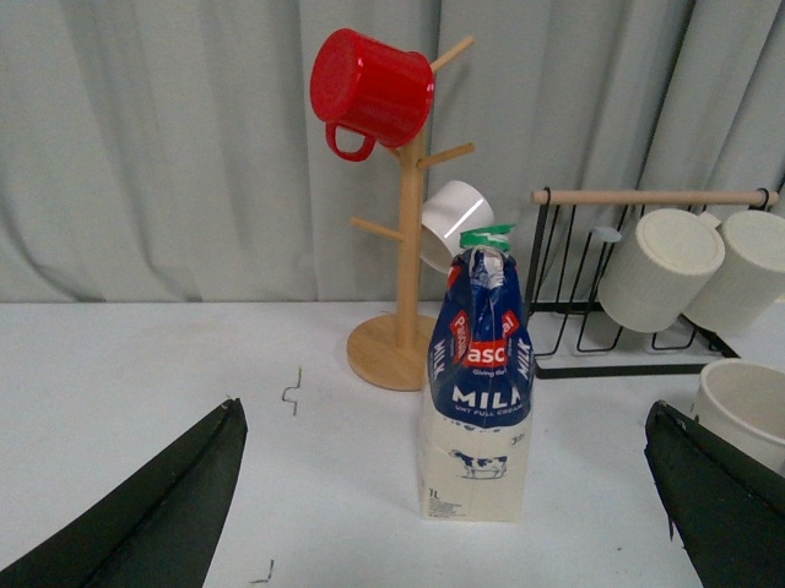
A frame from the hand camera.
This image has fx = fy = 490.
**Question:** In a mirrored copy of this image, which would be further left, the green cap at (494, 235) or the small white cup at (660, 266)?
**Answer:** the small white cup

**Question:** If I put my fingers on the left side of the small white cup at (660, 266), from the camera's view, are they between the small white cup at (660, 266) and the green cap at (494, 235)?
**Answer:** yes

